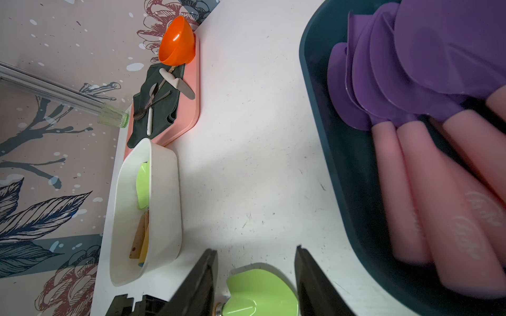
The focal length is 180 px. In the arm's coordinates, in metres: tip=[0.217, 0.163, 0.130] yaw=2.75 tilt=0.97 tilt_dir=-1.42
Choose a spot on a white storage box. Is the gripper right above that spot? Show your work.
White storage box: at (164, 191)
Going straight down, the gripper lands at: (323, 239)
Gap right in the image ≈ -0.269 m
Gap up in the image ≈ 0.063 m
Image right, in the arm's axes = (cos(yaw), sin(yaw)) = (cos(2.75), sin(2.75)) = (-0.924, 0.382)
Image up, in the arm's axes = (-sin(yaw), cos(yaw)) = (-0.382, -0.924)
Move = gap right * image right + gap up * image up = -0.269 * (-0.924, 0.382) + 0.063 * (-0.382, -0.924) = (0.224, -0.161) m
Goal = tip + move = (0.217, 0.163) + (0.224, -0.161) = (0.441, 0.002) m
Distance to move = sqrt(0.224^2 + (-0.161)^2) = 0.276 m
Lined up (within 0.02 m)? 0.276 >= 0.02, so no
